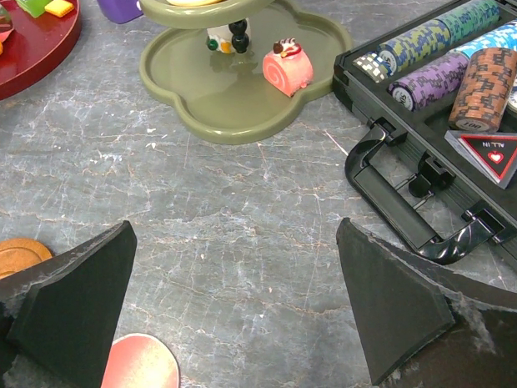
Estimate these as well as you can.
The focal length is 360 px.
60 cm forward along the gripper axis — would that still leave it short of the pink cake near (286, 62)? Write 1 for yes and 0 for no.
0
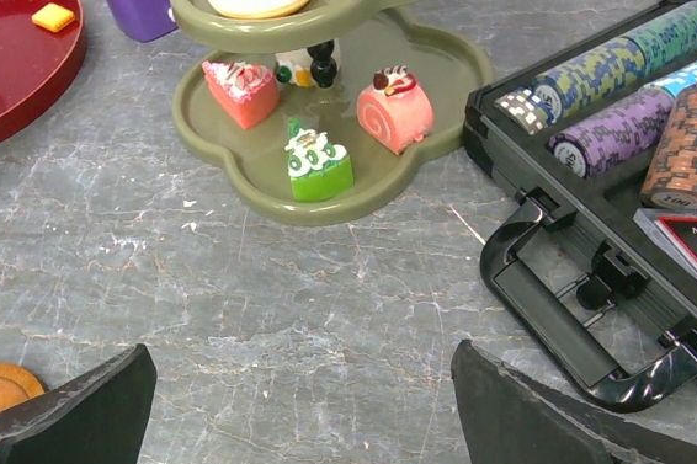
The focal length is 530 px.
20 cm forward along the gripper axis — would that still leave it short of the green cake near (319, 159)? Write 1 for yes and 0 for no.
1
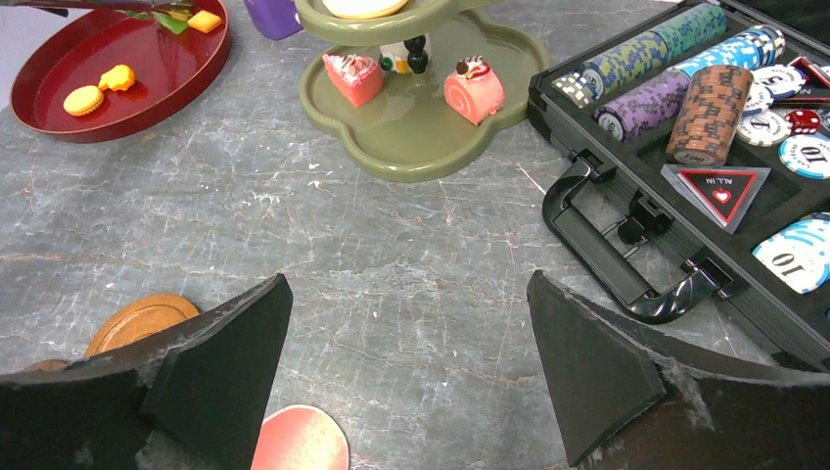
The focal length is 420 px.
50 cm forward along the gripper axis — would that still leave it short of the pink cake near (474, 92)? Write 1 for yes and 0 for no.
0
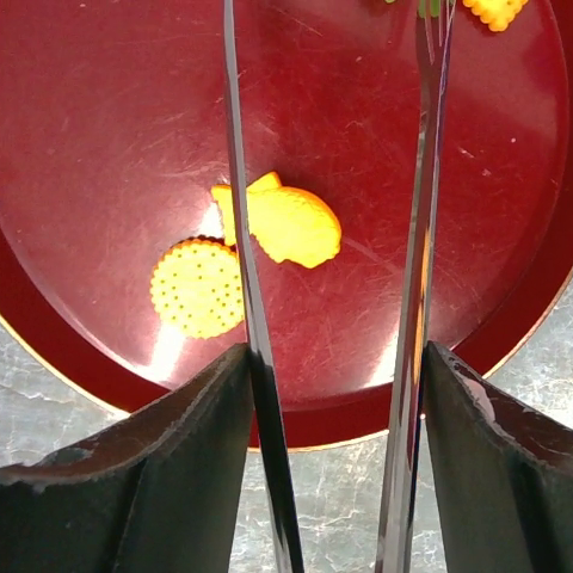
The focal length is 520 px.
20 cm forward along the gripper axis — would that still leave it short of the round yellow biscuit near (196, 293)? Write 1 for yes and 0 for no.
0
